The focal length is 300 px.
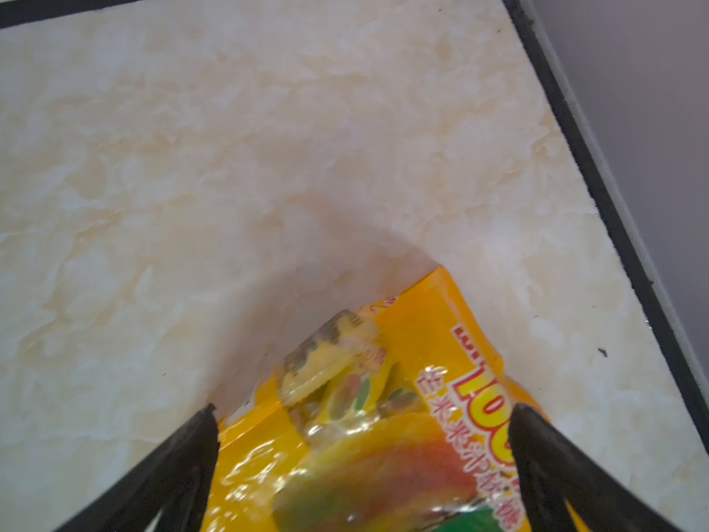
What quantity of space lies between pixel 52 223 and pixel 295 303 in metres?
0.15

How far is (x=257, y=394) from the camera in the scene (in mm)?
132

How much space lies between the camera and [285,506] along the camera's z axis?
0.12 m

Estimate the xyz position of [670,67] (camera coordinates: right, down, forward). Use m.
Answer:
(0.226, -0.132, 0.201)

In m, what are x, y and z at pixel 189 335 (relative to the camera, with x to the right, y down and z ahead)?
(-0.099, 0.039, 0.184)

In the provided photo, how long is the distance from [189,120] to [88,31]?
0.303 feet

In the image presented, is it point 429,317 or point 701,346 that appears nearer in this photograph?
point 429,317

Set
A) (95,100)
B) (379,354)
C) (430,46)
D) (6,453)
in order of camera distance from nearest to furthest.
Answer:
(379,354) < (6,453) < (95,100) < (430,46)

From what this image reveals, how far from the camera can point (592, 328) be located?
0.684 feet

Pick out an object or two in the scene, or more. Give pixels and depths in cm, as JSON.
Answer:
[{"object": "yellow packet", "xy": [377, 461], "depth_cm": 13.0}]

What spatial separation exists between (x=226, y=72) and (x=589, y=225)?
285mm

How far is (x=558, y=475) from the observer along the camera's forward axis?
0.238 feet

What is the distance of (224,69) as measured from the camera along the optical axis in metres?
0.21

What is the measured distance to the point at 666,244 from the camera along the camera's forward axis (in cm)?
24.0

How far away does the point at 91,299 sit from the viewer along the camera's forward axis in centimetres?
18.2

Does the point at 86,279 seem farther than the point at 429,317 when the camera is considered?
Yes

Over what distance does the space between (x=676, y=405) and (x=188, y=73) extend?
404 mm

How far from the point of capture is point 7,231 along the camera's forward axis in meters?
0.18
